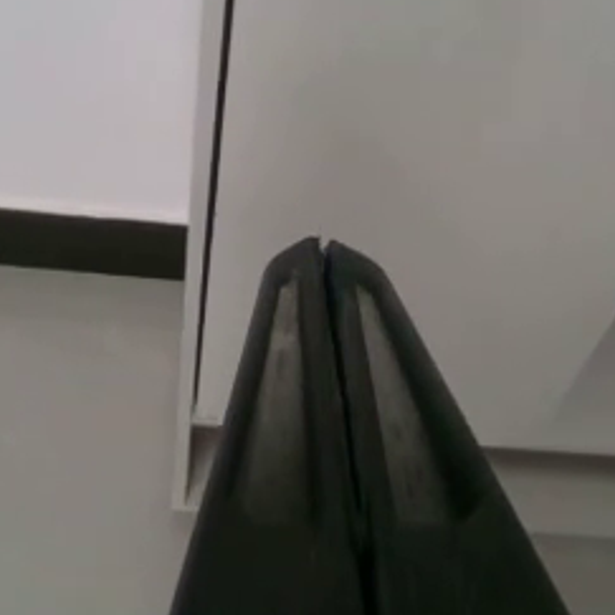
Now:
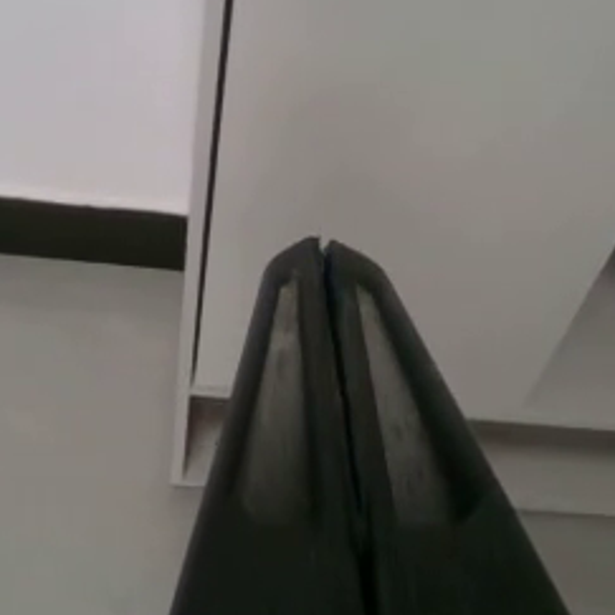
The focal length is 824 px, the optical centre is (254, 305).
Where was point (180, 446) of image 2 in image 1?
[182, 472]
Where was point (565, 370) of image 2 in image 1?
[584, 393]
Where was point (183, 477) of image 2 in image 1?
[185, 502]
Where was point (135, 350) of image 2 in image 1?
[135, 367]
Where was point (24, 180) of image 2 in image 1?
[18, 191]
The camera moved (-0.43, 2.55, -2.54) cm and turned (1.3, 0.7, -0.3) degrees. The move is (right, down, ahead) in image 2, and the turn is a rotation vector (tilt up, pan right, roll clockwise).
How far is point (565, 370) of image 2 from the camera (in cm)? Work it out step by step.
Match in image 1: (584, 393)
Lens distortion: small
Without the rotation = (584, 393) rotated by (-1.3, -0.7, 0.3) degrees = (573, 413)
Shift in y = 413 - 370 = 43 px
Pixels from centre = 413 - 305 = 108 px
Depth = (focal length · move down - pixels from centre · move ahead) / shift = (824 · 2.55 - 108 · (-2.54)) / 43 = (2101.2 - (-274.32)) / 43 = 2375.52 / 43 = 55.2 cm
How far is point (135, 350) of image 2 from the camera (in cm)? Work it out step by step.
Match in image 1: (135, 367)
Lens distortion: small
Without the rotation = (135, 367) rotated by (-1.3, -0.7, 0.3) degrees = (124, 385)
Shift in y = 385 - 350 = 35 px
Pixels from centre = 385 - 305 = 80 px
Depth = (focal length · move down - pixels from centre · move ahead) / shift = (824 · 2.55 - 80 · (-2.54)) / 35 = (2101.2 - (-203.2)) / 35 = 2304.4 / 35 = 65.8 cm
